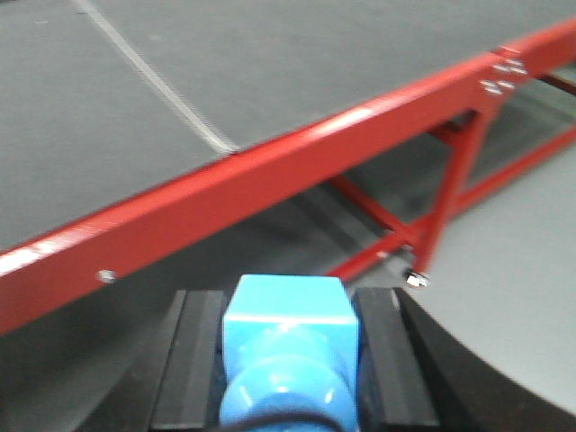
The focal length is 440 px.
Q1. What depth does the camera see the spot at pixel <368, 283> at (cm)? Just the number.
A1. 146.5

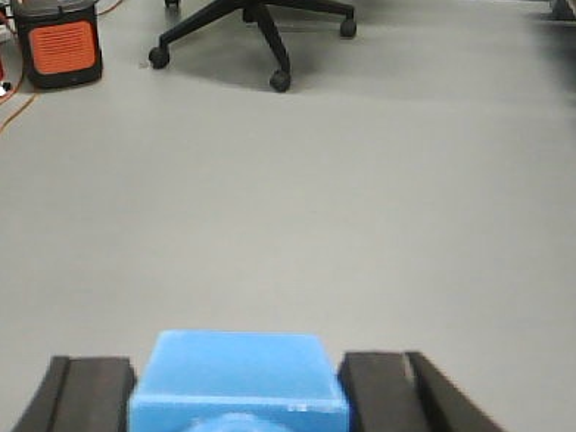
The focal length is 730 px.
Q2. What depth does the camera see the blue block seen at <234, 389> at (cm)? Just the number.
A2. 10.7

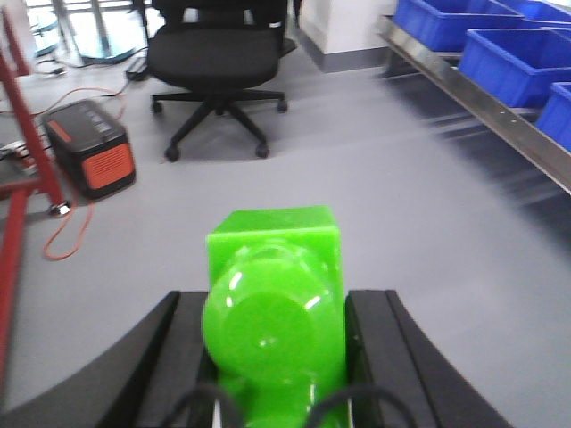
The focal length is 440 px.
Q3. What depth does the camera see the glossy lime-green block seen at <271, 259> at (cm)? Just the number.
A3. 9.6

